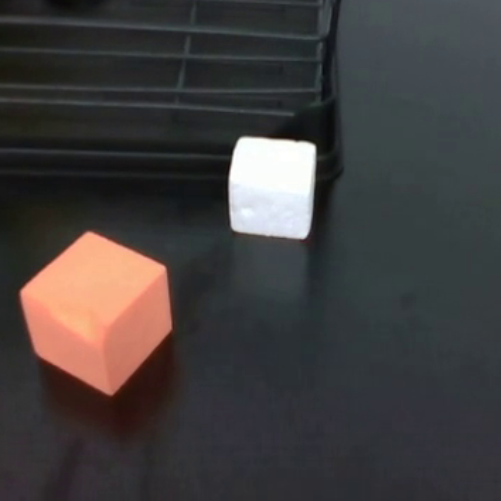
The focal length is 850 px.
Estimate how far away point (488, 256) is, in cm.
33.4
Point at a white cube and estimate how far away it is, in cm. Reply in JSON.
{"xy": [275, 187], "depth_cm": 31.7}
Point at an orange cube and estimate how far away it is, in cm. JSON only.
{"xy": [99, 310], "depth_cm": 25.8}
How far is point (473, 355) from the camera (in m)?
0.298
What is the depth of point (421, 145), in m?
0.381
